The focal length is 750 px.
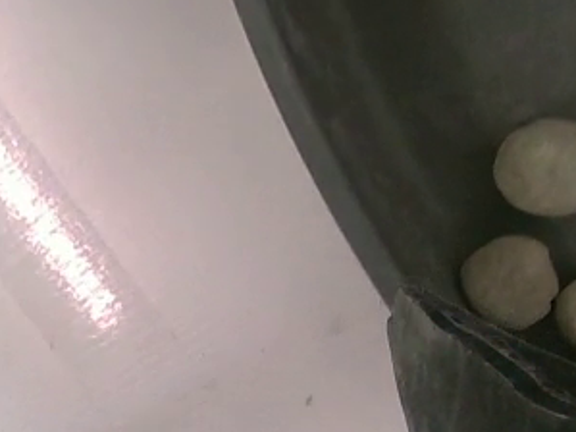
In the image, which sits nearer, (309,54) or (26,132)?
(309,54)

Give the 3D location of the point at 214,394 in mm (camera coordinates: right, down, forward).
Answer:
(-29, 70, 296)

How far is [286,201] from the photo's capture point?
275 mm

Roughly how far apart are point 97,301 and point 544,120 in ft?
0.564

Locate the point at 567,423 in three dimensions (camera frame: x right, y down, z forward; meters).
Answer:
(0.030, 0.023, 0.089)

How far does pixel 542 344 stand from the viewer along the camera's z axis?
272 millimetres

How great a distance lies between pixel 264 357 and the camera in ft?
0.952

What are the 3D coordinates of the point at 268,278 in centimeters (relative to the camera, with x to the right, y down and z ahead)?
(-0.8, 2.3, 28.2)

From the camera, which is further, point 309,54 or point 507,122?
point 507,122

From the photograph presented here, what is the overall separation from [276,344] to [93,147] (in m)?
0.101

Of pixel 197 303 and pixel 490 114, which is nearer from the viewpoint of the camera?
pixel 490 114

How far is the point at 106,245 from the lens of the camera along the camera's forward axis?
0.285m

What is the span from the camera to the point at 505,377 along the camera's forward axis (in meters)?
0.103

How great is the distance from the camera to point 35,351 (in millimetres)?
298

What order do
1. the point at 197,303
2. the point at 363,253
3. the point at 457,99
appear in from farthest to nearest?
the point at 197,303, the point at 457,99, the point at 363,253

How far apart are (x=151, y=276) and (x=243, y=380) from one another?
5.4 cm

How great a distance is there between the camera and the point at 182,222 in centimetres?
28.0

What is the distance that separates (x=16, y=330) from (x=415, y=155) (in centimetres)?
17.1

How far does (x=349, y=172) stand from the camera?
0.213 m

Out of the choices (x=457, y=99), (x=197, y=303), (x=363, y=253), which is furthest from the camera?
(x=197, y=303)

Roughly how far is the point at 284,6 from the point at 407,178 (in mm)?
79

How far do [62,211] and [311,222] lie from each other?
0.095 meters

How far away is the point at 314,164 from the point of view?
0.208 metres
